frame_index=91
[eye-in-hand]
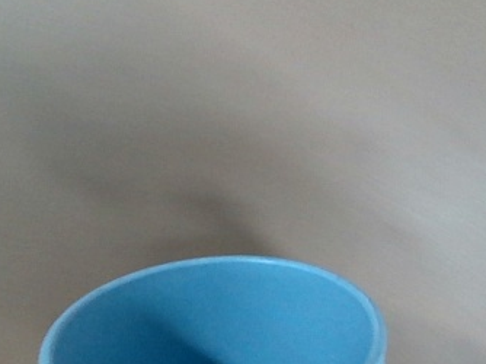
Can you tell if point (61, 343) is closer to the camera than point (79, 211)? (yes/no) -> yes
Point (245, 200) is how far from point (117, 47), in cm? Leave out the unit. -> 8.2
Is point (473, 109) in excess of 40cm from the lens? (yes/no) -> no
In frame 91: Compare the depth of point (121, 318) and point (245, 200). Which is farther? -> point (245, 200)
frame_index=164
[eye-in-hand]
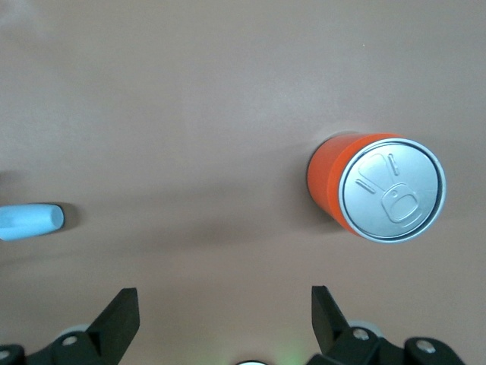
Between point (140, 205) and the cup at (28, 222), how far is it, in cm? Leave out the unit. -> 22.5
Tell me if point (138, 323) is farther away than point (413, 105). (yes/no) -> no
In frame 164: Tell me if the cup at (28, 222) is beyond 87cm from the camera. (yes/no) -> no
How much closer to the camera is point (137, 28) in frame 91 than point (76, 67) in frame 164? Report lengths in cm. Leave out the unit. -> 38.7
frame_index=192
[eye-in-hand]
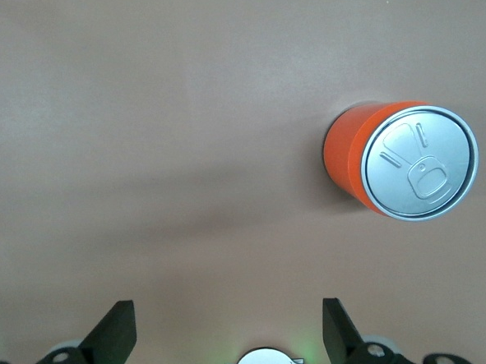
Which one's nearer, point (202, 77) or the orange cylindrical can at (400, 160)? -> orange cylindrical can at (400, 160)
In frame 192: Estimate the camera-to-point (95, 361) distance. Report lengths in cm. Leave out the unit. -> 11.5
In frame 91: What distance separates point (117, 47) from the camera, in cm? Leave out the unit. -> 24.0
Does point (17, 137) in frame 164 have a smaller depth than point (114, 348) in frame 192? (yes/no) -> no
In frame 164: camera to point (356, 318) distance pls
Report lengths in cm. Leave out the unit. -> 70.0
